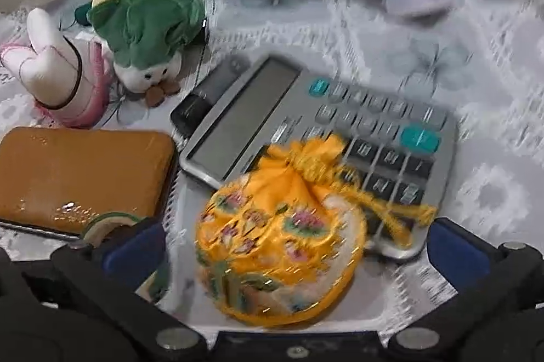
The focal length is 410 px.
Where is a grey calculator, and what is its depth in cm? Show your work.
Location: (400, 142)
Edges: (205, 117), (455, 139)
Apparent size = sqrt((455 - 205)^2 + (139 - 117)^2) = 251 px
Physical size: about 15.6 cm
Distance = focal length * physical size / apparent size = 410 * 15.6 / 251 = 25.5 cm
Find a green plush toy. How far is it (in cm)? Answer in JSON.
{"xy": [145, 26], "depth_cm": 27.8}
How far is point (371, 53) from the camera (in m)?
0.322
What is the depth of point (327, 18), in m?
0.366
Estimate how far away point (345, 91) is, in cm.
27.3
